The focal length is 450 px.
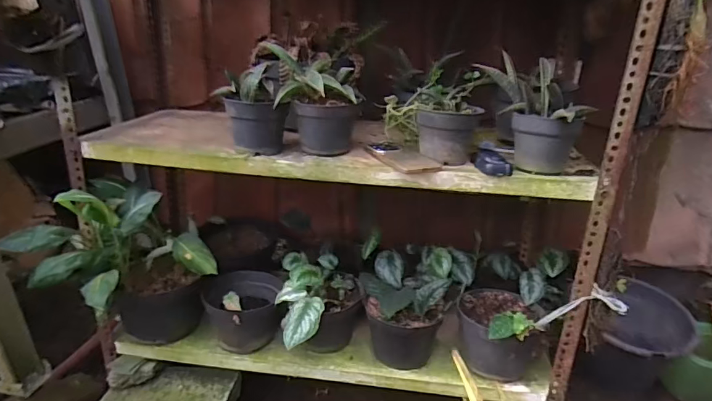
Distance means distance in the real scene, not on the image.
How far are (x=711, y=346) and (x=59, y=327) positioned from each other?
1779 millimetres

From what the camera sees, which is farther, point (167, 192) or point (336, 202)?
point (336, 202)

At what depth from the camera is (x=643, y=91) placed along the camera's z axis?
692mm

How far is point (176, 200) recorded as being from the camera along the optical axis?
125.6 centimetres

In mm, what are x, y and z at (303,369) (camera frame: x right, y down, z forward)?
(-109, 351, 942)

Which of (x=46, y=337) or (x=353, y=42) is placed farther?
(x=46, y=337)

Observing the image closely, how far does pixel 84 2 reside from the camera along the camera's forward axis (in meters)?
1.131

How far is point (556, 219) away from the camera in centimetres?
126.9

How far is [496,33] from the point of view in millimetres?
1114

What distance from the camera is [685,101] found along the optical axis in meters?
1.117

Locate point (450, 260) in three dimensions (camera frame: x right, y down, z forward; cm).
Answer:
(20.7, 13.0, 99.4)

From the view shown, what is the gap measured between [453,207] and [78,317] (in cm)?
119.2

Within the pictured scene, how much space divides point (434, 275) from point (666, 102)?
0.559m

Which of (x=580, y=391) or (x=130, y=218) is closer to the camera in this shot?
(x=130, y=218)

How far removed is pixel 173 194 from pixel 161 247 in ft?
0.821

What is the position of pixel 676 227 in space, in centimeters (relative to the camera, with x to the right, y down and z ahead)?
(87.2, 7.5, 123.6)

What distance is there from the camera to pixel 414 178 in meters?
0.778

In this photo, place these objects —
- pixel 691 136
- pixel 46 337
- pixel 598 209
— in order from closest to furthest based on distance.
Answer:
pixel 598 209, pixel 691 136, pixel 46 337

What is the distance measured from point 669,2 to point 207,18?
1.055 metres

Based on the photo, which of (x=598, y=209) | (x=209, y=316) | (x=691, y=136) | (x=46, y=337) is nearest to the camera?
(x=598, y=209)

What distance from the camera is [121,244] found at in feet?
2.872

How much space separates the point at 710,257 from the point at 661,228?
5.46 inches

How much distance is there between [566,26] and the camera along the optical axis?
98.4cm
